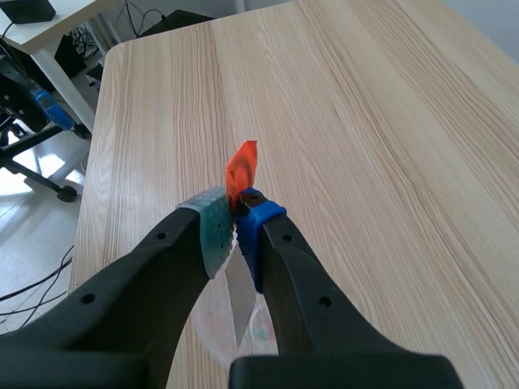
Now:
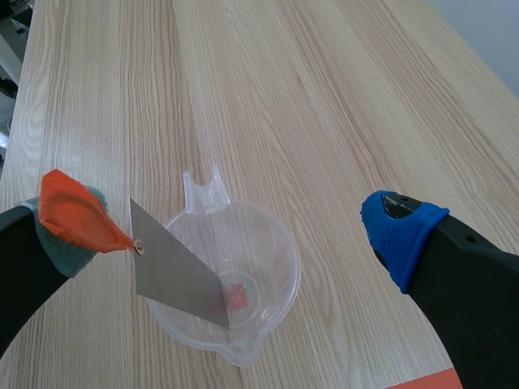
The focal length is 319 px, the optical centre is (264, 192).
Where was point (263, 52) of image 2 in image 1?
[300, 87]
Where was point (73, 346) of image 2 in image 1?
hidden
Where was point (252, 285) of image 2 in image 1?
hidden
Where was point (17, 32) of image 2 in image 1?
[89, 84]
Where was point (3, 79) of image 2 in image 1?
[78, 123]
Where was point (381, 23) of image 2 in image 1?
[415, 47]
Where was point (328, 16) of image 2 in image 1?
[361, 46]
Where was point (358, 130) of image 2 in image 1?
[396, 156]
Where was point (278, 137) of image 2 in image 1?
[316, 168]
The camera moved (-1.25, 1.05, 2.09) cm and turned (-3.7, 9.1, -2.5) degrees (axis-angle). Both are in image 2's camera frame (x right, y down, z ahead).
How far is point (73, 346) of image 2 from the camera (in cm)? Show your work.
Same point in image 1: hidden, so can't triangulate
Depth by eye ≈ 24.6 cm
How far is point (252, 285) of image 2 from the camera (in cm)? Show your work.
Same point in image 1: hidden, so can't triangulate
Depth by eye ≈ 27.0 cm
